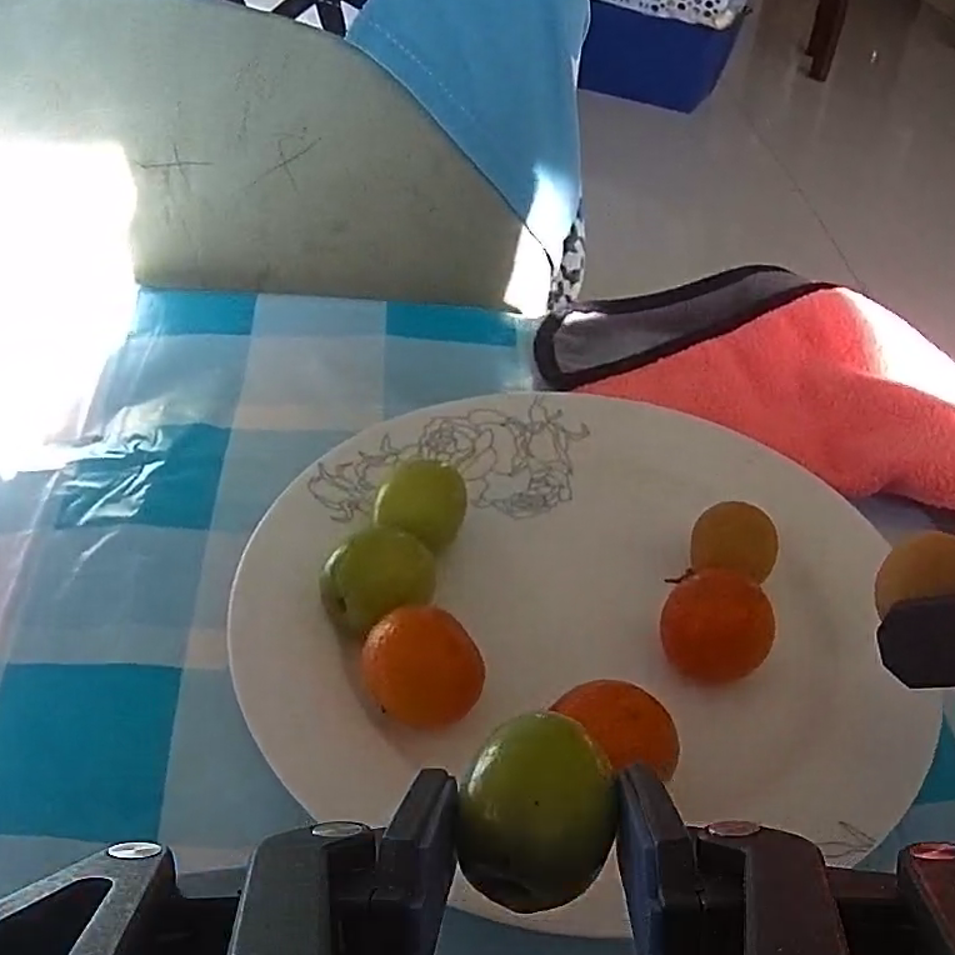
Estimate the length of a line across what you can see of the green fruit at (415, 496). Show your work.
True size ≈ 2.5 cm
Opposite edges: (385, 483), (463, 518)
Size in the image = √((463 - 385)² + (518 - 483)²) = 85 px
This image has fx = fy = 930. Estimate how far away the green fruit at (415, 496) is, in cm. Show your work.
Distance from the camera = focal length · true size / size in the image = 930 · 2.5 / 85 = 27.4 cm
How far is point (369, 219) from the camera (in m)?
0.373
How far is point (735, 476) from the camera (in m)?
0.321
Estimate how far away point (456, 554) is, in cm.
28.8
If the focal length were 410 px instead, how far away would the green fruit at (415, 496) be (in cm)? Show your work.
Distance from the camera = focal length · true size / size in the image = 410 · 2.5 / 85 = 12.1 cm
